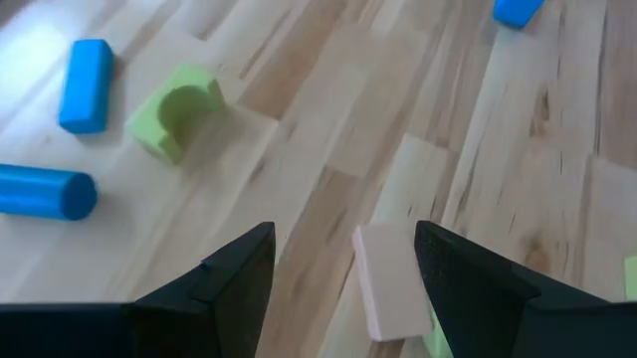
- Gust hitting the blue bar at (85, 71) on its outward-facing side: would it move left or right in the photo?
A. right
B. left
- A. right
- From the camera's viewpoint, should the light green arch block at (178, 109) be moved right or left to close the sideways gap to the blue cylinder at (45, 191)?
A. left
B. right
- A. left
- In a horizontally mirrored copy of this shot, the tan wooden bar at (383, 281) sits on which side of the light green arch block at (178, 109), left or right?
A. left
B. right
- A. left
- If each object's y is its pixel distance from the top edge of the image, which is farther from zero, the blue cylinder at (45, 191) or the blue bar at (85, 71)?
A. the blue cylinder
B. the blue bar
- A. the blue cylinder
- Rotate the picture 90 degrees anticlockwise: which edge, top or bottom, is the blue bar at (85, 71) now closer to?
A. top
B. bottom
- B. bottom
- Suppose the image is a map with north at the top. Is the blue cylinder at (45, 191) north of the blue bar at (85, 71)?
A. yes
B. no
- B. no
